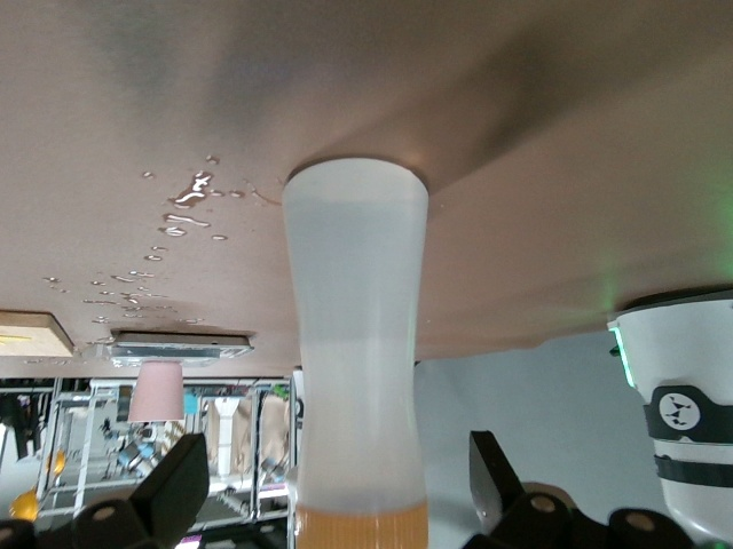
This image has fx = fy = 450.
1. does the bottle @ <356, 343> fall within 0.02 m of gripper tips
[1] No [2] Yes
1
